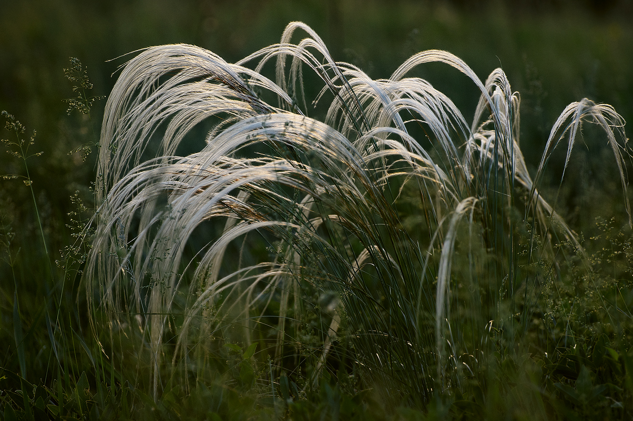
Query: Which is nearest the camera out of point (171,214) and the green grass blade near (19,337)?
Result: Point (171,214)
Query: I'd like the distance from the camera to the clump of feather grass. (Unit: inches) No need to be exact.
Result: About 37 inches
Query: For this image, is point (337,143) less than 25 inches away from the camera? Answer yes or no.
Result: No
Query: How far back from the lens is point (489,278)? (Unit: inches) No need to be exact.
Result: About 37 inches
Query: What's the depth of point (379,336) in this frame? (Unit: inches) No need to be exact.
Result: About 36 inches
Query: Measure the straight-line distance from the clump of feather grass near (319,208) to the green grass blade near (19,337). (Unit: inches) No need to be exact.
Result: About 21 inches
